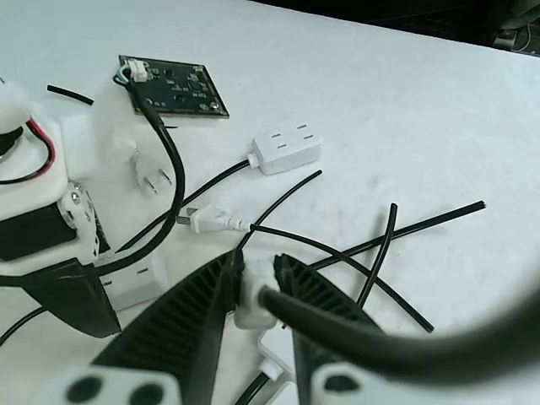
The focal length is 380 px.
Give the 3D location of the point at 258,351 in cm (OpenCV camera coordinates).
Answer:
(-1.1, 8.5, 21.8)

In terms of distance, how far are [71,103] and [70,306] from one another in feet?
0.790

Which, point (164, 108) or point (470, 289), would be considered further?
point (470, 289)

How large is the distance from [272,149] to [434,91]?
0.173m

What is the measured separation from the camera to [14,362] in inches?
8.60

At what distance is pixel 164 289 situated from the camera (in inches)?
9.50

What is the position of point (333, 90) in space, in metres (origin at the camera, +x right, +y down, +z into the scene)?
(0.052, -0.104, 0.353)

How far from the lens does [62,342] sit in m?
0.225

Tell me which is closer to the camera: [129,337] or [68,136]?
[129,337]

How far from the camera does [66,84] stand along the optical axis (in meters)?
0.367

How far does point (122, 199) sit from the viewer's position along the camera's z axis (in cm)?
28.5

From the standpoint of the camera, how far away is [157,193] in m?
0.286

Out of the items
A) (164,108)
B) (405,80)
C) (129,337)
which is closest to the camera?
(129,337)

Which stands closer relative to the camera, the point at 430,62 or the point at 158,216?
the point at 158,216

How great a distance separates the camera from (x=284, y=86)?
358mm

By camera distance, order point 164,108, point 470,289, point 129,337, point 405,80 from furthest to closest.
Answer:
point 405,80 > point 470,289 > point 164,108 > point 129,337

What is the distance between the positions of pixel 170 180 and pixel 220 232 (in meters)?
0.060

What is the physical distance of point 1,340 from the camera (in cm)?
22.4

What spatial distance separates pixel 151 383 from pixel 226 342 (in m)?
0.158

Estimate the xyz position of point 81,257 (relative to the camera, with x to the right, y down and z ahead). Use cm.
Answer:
(-8.6, 2.4, 16.8)

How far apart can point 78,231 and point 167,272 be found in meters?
0.096

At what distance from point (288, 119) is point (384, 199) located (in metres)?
0.111

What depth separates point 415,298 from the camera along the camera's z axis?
0.236 metres
